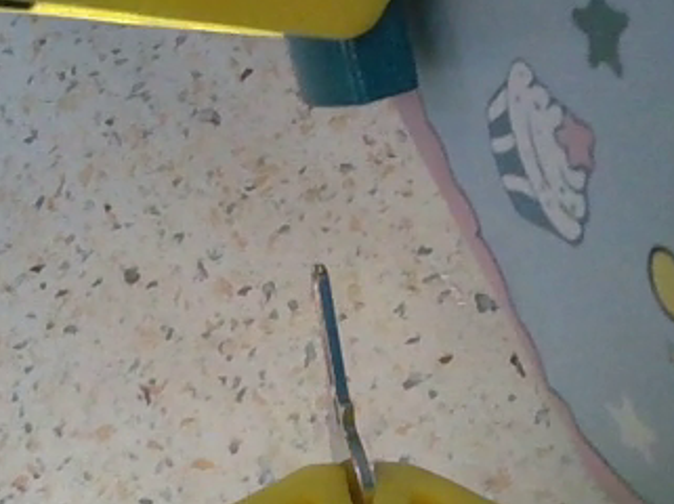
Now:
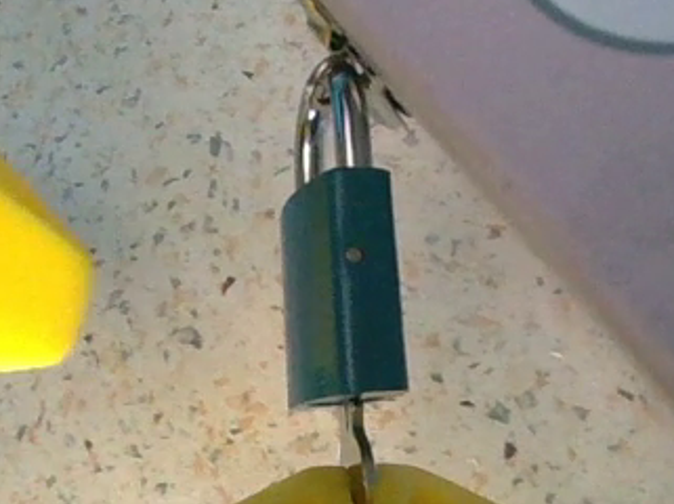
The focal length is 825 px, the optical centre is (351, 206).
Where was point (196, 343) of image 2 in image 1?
[215, 121]
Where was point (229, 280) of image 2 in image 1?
[248, 70]
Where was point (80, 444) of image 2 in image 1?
[100, 207]
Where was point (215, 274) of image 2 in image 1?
[234, 66]
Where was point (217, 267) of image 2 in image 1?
[236, 61]
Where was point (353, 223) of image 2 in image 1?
moved
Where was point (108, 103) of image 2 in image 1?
out of view
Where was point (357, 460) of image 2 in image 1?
on the gripper
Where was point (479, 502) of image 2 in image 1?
on the gripper
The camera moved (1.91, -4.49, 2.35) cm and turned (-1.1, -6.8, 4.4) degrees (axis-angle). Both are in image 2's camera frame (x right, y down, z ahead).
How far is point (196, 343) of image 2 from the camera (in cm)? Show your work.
In image 1: (215, 121)
Lens distortion: small
With the camera's turn undone = (215, 121) rotated by (1.1, 6.8, -4.4) degrees = (307, 113)
Parallax in y = 113 - 343 = -230 px
Pixels from centre = 113 - 206 = -93 px
Depth = (focal length × move down - pixels from centre × move ahead) / parallax = (825 × (-4.49) - (-93) × 2.35) / (-230) = (-3704.25 - (-218.55)) / (-230) = -3485.7 / (-230) = 15.2 cm
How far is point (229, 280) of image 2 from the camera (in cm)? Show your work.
In image 1: (248, 70)
Lens distortion: small
With the camera's turn undone = (248, 70) rotated by (1.1, 6.8, -4.4) degrees = (336, 59)
Parallax in y = 59 - 280 = -221 px
Pixels from centre = 59 - 206 = -147 px
Depth = (focal length × move down - pixels from centre × move ahead) / parallax = (825 × (-4.49) - (-147) × 2.35) / (-221) = (-3704.25 - (-345.45)) / (-221) = -3358.8 / (-221) = 15.2 cm
